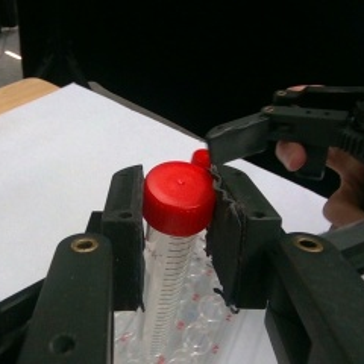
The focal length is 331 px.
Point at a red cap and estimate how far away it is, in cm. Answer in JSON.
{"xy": [176, 199], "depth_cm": 8.0}
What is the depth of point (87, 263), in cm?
6.2
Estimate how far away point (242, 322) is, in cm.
28.5
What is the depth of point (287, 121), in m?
0.20
